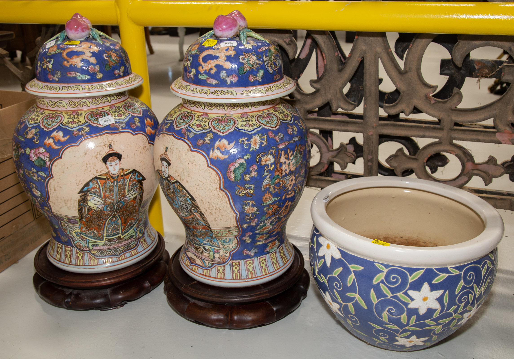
length the carved wooden stand at <236, 298> please
Give it in centimetres. Just the number.
=> 23.3
Ranking the carved wooden stand at <236, 298> and the blue and white planter at <402, 272> by distance from the camera, which comes out farther?
=> carved wooden stand
Please report the distance between the lens and the jar lid at <232, 66>. Give it in centimetres. Just the number.
=> 116.6
Does the width of the blue and white planter at <402, 272> exceed 60 cm? (Y/N)
=> N
